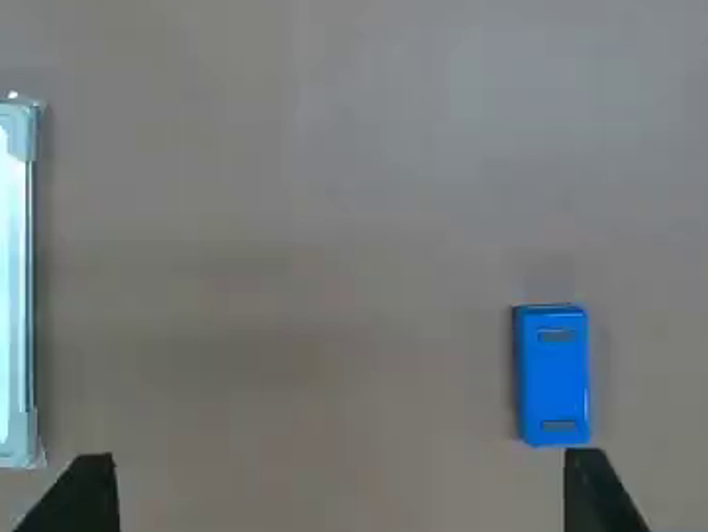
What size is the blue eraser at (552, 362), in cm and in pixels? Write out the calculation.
True span ≈ 11.2 cm
Endpoints: (550, 305), (555, 444)
Span in the image = √((555 − 550)² + (444 − 305)²) = 139 px
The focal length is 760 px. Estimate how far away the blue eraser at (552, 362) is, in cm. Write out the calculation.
Distance from the camera = focal length × true span ÷ span in the image = 760 × 11.2 ÷ 139 = 61.2 cm
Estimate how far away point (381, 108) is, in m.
0.62
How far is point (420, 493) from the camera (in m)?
0.63
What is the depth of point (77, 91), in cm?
61.8
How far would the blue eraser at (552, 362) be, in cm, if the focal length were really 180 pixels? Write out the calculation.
Distance from the camera = focal length × true span ÷ span in the image = 180 × 11.2 ÷ 139 = 14.5 cm
